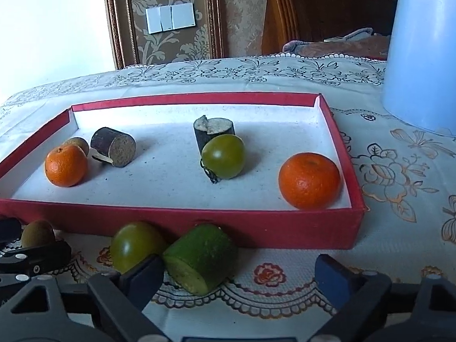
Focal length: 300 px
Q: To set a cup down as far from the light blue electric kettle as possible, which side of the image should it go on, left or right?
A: left
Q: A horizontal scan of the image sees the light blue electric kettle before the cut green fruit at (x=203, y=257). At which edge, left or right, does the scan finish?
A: left
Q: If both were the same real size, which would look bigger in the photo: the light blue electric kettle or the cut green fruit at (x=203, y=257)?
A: the cut green fruit
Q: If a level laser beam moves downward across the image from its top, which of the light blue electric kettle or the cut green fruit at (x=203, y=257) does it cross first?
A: the light blue electric kettle
